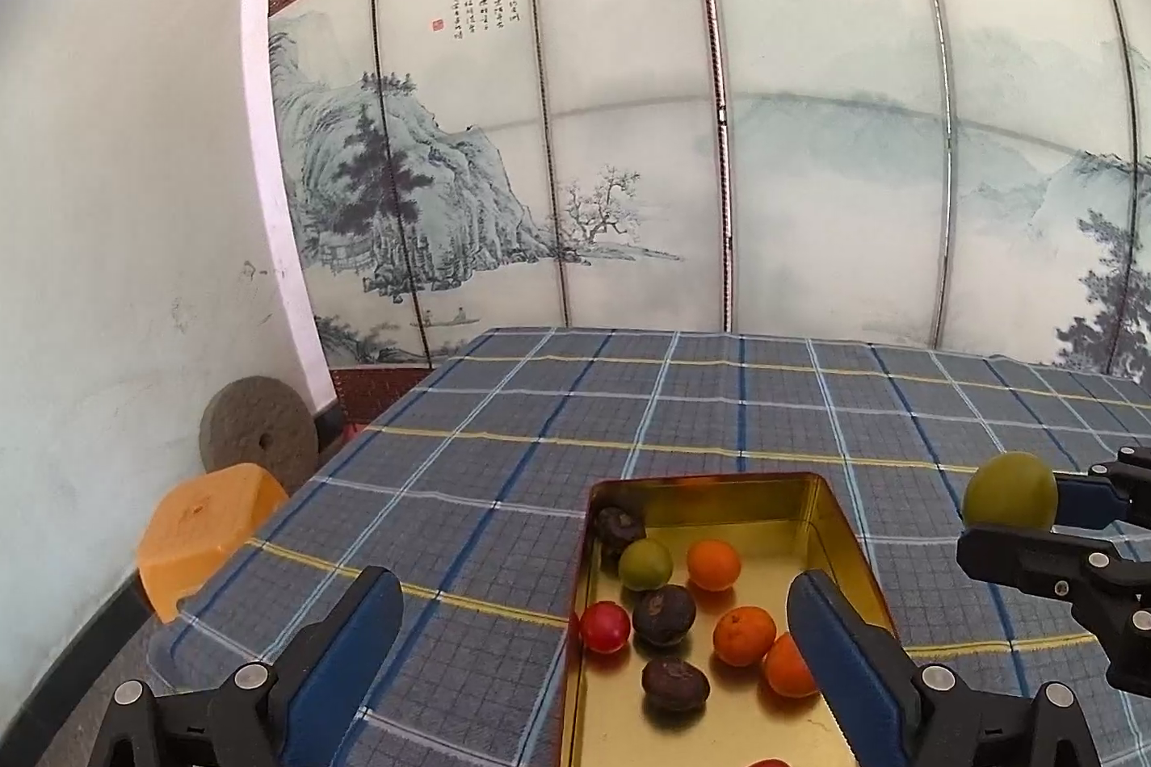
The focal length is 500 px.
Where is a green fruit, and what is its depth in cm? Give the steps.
Position in the image: (646, 565)
Edges: (618, 565), (673, 565)
Span in the image = 673 - 618 = 55 px
Real span ≈ 3.6 cm
Depth = focal length · real span / span in the image = 500 · 3.6 / 55 = 32.7 cm
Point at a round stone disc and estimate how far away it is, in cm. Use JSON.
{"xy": [256, 425], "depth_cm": 138.9}
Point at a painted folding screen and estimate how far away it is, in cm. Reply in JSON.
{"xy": [670, 127], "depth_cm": 91.4}
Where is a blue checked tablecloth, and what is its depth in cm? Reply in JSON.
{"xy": [751, 400], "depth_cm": 55.7}
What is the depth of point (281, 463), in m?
1.46
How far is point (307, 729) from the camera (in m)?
0.06
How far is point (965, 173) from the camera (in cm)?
71.2
